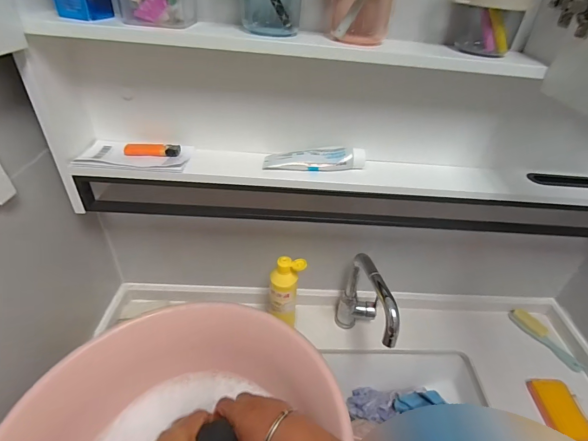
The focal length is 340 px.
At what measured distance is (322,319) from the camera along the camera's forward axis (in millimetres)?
814

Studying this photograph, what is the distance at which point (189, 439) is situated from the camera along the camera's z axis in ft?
1.329

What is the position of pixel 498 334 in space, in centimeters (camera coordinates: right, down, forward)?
(47.3, 26.2, 76.8)

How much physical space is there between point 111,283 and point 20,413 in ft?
1.075

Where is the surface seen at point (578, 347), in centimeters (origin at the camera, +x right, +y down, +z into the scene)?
(60.9, 27.1, 70.1)

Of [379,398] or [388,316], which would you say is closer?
[388,316]

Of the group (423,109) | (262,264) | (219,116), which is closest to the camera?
(423,109)

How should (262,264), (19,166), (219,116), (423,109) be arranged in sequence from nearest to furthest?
(19,166)
(423,109)
(219,116)
(262,264)

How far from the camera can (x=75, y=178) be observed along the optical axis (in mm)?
535

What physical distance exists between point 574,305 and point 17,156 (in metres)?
1.031

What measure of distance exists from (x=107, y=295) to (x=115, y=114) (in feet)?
1.260

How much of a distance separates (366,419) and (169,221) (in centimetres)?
63.6

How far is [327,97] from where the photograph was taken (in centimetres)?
71.5

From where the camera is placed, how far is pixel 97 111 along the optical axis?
0.556 metres

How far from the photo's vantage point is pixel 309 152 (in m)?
0.564

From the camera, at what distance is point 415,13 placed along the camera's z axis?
487 millimetres

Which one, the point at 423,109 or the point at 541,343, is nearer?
the point at 423,109

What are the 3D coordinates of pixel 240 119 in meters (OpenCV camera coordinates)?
(-0.111, -0.215, 0.724)

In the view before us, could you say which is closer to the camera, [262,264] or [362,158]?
[362,158]

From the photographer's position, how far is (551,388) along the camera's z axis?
2.116 ft

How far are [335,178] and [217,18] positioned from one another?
0.290 meters

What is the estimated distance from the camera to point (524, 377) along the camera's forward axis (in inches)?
27.53
